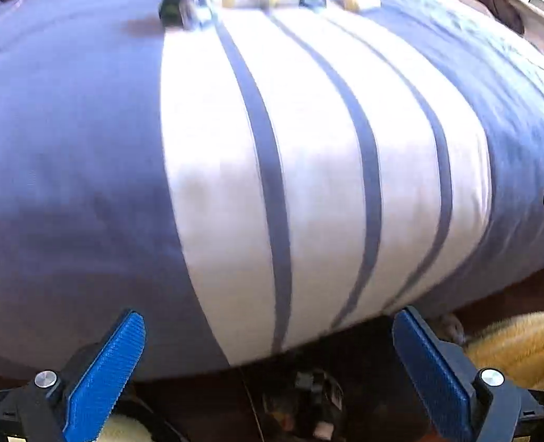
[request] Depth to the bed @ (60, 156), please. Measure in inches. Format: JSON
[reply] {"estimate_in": 5.4}
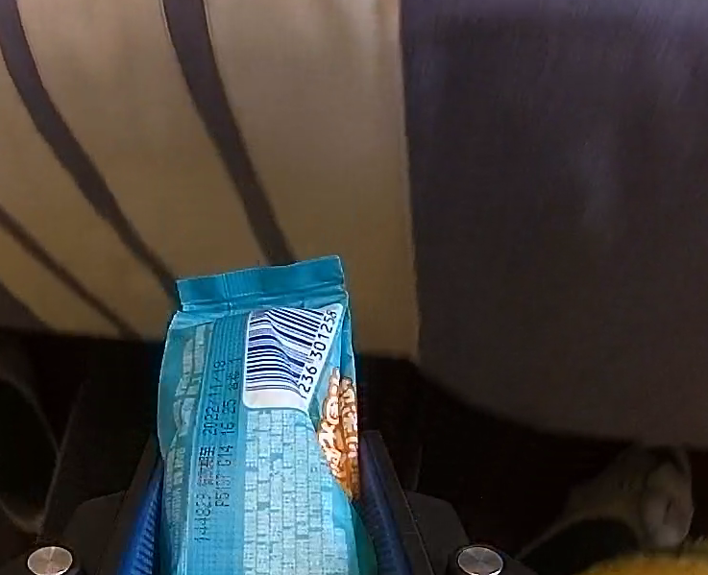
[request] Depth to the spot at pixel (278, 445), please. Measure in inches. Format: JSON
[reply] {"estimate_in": 3.9}
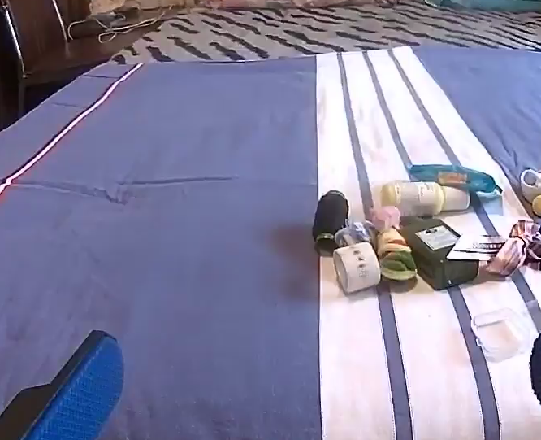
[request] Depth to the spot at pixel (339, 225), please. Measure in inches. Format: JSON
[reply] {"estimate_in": 16.3}
